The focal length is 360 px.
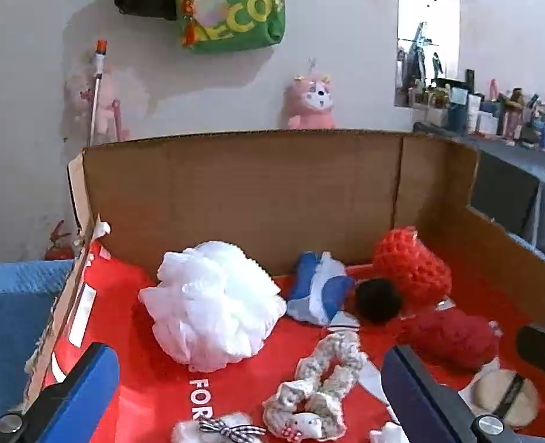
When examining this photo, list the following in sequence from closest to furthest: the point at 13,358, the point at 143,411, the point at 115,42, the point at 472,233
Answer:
1. the point at 143,411
2. the point at 13,358
3. the point at 472,233
4. the point at 115,42

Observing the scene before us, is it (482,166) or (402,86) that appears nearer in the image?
(482,166)

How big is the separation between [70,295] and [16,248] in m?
1.431

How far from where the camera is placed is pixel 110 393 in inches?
3.74

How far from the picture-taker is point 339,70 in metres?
1.205

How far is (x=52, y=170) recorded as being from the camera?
3.836ft

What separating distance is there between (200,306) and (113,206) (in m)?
0.127

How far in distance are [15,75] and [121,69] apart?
16.53 inches

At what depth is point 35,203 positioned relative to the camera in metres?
1.205

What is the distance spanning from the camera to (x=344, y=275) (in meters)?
0.322

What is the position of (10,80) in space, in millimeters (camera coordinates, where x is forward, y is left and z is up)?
(995, 931, 540)

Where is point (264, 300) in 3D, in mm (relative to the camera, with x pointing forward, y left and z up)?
(240, 5, -53)

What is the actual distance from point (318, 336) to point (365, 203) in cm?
13.5

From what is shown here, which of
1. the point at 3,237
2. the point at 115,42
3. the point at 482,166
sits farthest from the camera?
the point at 3,237

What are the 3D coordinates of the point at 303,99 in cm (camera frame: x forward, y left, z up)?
(114.3, -10.6, 39.9)

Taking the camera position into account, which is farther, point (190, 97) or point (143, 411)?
point (190, 97)

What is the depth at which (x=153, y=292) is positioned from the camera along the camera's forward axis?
0.237 meters

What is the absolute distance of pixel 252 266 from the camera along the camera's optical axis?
0.255m

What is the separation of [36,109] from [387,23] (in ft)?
4.296

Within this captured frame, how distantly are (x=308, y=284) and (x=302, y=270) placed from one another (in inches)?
0.73

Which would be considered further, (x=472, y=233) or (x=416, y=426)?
(x=472, y=233)

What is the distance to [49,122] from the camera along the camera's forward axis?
109.4cm

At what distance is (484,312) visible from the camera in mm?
286
